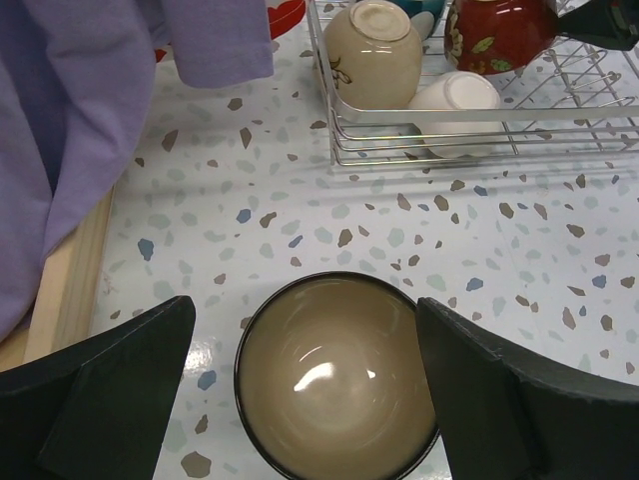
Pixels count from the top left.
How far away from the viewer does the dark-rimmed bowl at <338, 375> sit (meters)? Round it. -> Looks like 0.27 m.
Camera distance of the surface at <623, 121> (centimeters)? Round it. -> Estimated at 49 cm.
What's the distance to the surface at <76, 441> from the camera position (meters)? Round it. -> Its depth is about 0.08 m.
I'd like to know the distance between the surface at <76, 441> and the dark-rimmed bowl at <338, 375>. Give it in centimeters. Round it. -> Around 21 cm, point to point.
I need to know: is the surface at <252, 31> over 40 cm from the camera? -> No
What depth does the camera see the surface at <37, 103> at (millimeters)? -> Around 238 mm.
